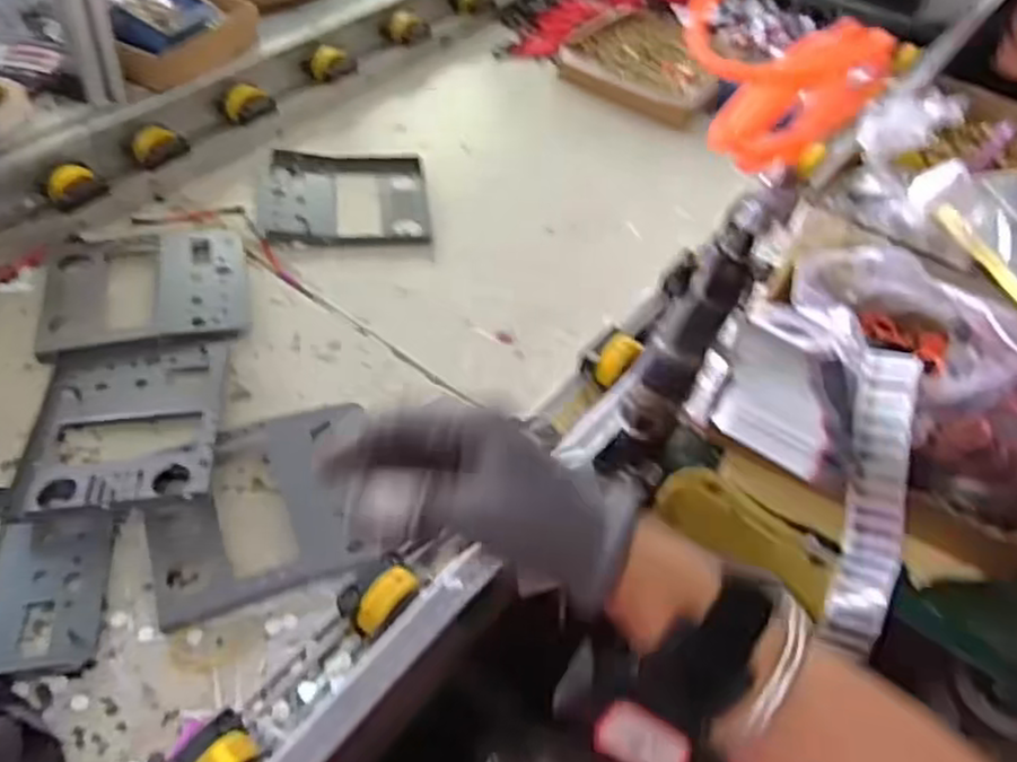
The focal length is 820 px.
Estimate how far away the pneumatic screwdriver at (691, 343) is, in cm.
57.1
